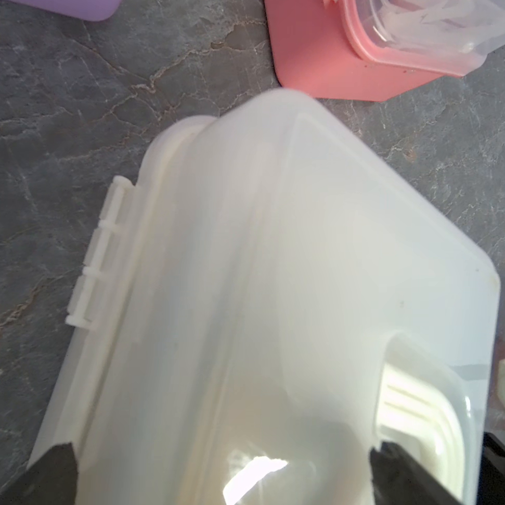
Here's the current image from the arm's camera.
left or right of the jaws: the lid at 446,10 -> I'd say right.
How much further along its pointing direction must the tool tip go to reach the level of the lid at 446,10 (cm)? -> About 17.4 cm.
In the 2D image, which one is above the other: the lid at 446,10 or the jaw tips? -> The lid at 446,10 appears above the jaw tips in the 2D image.
